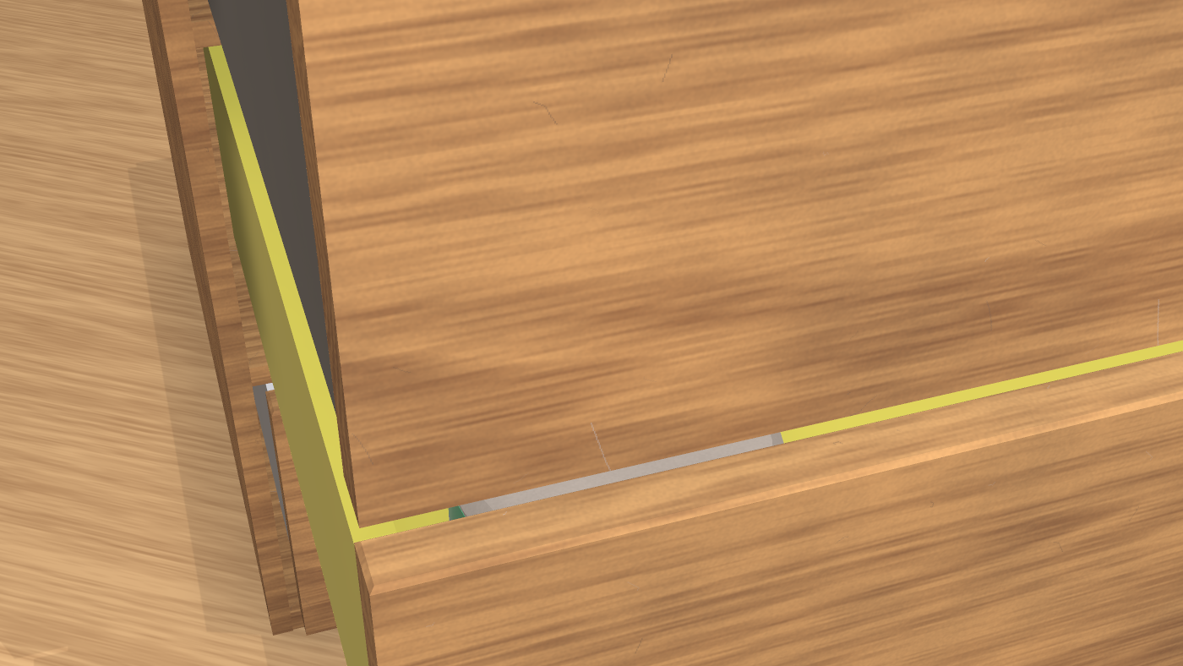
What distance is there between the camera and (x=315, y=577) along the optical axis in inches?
18.50

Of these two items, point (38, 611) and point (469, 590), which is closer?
point (469, 590)

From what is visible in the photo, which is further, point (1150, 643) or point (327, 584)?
point (327, 584)

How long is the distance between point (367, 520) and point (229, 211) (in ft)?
0.98

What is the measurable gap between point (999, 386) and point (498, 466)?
0.24 metres

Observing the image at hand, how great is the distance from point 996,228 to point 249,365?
10.42 inches

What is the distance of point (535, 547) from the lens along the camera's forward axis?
22.8 cm

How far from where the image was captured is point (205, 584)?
0.51 metres

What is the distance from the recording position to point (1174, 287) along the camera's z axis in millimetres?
247

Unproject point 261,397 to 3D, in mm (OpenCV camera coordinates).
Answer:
(-121, 24, 514)

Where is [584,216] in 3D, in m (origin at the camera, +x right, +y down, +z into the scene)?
(-0.001, -0.016, 0.194)

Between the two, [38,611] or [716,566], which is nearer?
[716,566]

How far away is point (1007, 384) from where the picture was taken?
0.42m

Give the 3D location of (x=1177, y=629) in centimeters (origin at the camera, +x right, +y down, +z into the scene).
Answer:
(13.2, 6.7, 31.6)

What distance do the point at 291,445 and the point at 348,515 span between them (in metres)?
0.13

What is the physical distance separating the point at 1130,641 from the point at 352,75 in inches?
8.99

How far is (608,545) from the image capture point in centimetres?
23.3

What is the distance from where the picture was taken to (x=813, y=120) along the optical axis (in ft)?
0.65

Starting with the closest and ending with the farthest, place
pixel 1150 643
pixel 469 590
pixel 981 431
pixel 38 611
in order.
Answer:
pixel 469 590
pixel 981 431
pixel 1150 643
pixel 38 611

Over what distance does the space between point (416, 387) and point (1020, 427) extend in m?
0.12

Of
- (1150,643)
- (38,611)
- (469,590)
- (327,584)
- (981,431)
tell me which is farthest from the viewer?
(38,611)

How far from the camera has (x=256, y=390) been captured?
1.790ft

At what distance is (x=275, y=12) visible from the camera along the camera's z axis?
0.685 feet
